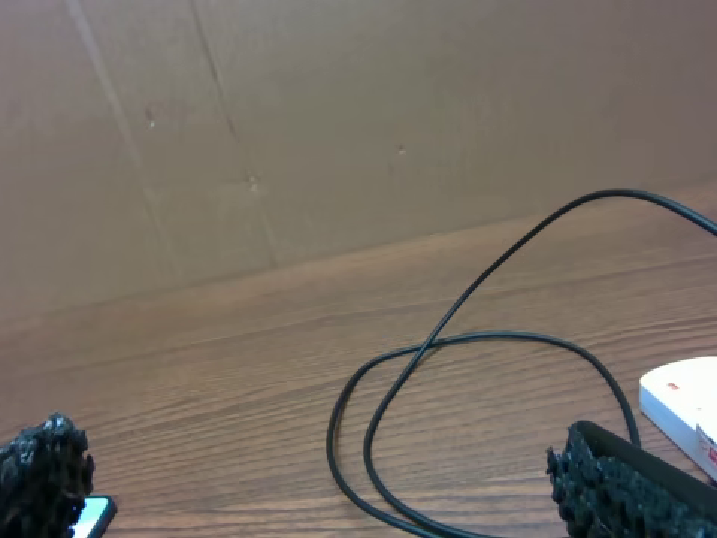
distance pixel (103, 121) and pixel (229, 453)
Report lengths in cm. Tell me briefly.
Around 45.6 cm, point to point.
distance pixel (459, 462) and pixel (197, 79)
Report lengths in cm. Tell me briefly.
Around 50.1 cm, point to point.
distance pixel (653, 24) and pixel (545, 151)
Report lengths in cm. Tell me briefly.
Around 16.0 cm, point to point.
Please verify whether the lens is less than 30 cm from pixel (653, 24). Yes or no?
no
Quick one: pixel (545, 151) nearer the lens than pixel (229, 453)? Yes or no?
no
